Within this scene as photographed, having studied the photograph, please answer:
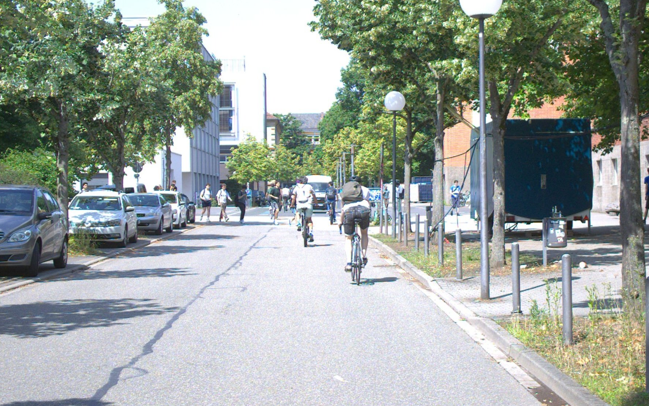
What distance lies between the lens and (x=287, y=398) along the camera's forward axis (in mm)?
9076

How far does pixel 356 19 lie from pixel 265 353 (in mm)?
18626

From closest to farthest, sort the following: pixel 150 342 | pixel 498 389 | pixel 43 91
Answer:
pixel 498 389 < pixel 150 342 < pixel 43 91

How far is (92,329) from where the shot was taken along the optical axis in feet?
44.9

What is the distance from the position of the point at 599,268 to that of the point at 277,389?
11.4 meters

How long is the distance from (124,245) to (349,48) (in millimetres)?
8533

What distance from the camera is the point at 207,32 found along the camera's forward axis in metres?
51.7

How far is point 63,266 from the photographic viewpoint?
83.2 feet

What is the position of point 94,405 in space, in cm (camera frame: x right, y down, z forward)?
(-164, 143, 895)

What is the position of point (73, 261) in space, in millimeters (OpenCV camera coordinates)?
(-4922, 1127, 24684)

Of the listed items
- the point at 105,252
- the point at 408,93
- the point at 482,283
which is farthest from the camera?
the point at 408,93

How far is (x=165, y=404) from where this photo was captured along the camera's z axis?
8.92 meters

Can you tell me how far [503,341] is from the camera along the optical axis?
12264mm

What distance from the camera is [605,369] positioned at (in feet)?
31.9

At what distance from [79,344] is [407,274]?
10477mm

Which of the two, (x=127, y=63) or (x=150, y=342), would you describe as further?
(x=127, y=63)

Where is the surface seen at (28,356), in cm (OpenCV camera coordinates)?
(-271, 140, 1154)

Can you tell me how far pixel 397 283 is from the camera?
2006 centimetres

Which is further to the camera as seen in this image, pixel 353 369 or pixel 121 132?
pixel 121 132

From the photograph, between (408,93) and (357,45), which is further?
(408,93)

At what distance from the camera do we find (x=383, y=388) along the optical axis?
31.7 feet

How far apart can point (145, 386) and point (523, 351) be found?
137 inches

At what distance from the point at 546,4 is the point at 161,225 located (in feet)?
74.5
